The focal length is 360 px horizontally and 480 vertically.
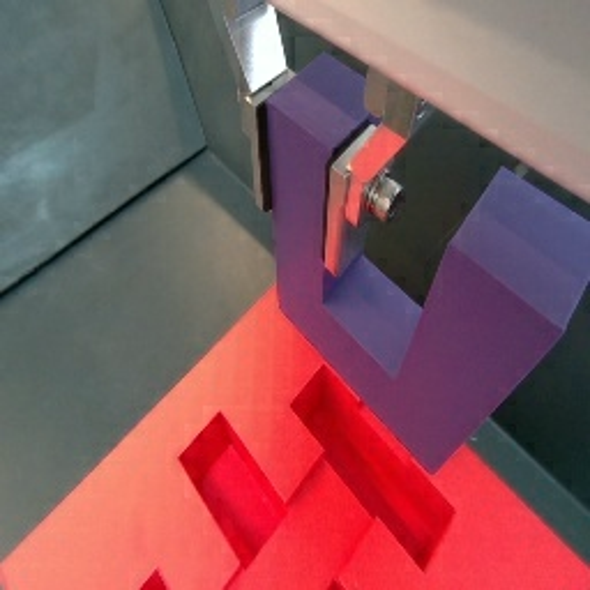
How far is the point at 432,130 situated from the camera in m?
0.248

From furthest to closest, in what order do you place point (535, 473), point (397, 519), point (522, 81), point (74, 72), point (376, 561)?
point (74, 72), point (535, 473), point (397, 519), point (376, 561), point (522, 81)

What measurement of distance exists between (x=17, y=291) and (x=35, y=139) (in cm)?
11.9

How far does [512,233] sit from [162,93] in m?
0.425

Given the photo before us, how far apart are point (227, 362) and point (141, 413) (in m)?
0.095

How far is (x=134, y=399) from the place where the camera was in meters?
0.300

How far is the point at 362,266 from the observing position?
17.7 centimetres

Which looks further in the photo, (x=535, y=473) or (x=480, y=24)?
(x=535, y=473)

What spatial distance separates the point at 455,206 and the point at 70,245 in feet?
1.225

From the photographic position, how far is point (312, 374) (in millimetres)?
248

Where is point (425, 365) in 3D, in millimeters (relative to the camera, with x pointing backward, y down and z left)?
(-131, 19, -50)

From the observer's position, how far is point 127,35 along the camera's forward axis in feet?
1.349

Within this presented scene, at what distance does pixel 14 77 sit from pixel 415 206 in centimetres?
40.1

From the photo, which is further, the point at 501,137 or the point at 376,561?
the point at 376,561

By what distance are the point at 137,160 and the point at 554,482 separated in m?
0.455

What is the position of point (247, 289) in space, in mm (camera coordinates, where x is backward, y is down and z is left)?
(-350, -4, 40)

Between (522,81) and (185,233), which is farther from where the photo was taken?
(185,233)

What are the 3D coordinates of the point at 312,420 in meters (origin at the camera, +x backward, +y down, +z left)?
(-0.276, 0.073, -0.018)

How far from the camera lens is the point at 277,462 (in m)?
0.221

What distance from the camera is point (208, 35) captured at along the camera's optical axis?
1.209 feet

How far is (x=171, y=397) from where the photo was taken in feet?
0.795

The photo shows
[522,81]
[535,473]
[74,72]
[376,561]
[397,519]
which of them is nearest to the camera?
[522,81]

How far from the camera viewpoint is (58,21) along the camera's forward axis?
38.0 cm
